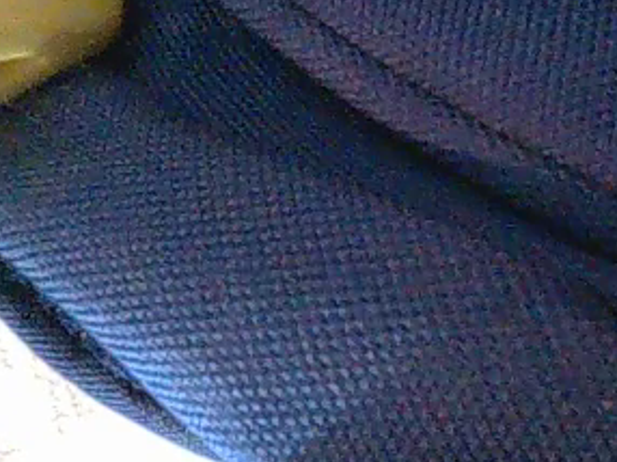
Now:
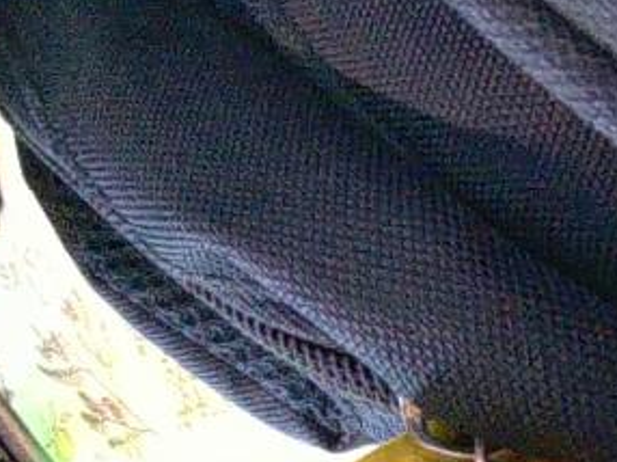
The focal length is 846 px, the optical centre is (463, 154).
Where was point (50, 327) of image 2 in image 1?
out of view
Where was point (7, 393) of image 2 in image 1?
out of view
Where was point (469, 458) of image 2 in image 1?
on the gripper
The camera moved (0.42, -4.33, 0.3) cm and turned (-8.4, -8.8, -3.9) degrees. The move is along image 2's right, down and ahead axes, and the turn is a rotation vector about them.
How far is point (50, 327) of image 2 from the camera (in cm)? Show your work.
In image 1: out of view, so can't triangulate
Depth: about 27.6 cm
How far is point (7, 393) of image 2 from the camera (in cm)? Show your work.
In image 1: out of view, so can't triangulate
Depth: about 29.3 cm
